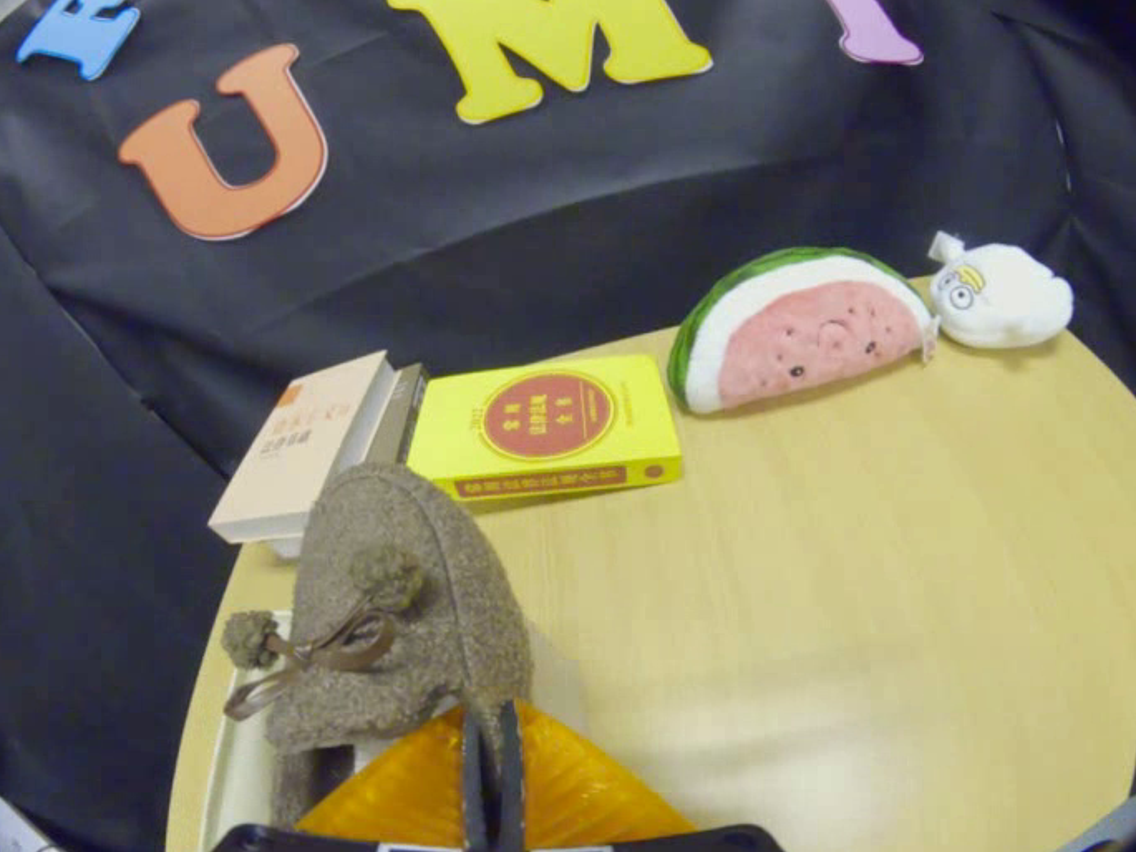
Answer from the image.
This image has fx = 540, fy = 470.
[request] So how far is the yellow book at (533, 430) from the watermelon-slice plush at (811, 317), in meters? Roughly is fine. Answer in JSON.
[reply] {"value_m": 0.31}
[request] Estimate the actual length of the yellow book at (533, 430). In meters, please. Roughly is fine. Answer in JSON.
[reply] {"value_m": 0.27}
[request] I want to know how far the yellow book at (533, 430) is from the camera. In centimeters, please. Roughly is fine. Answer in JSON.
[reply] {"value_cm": 53}
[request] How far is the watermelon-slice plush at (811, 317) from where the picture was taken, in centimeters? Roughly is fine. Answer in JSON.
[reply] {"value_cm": 44}
